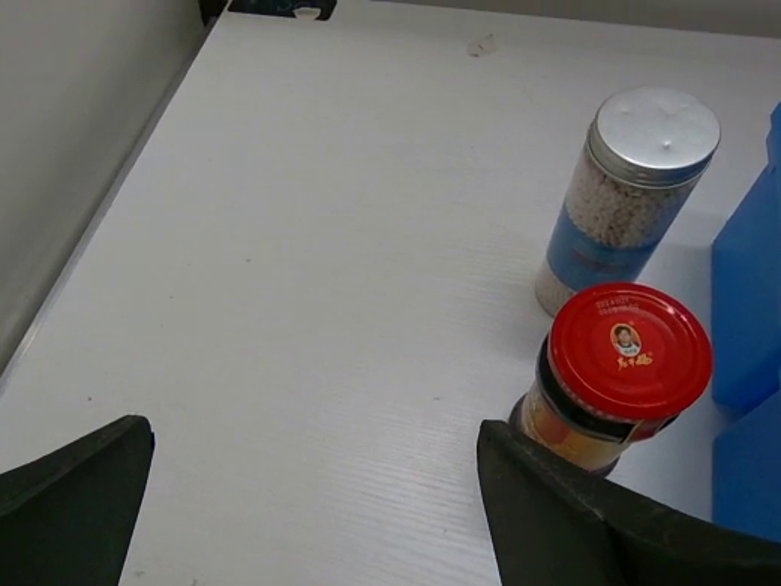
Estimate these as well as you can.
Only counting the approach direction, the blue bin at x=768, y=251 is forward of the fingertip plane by 175 millimeters.
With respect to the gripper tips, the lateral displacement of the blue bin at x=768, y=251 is 247 millimeters right.
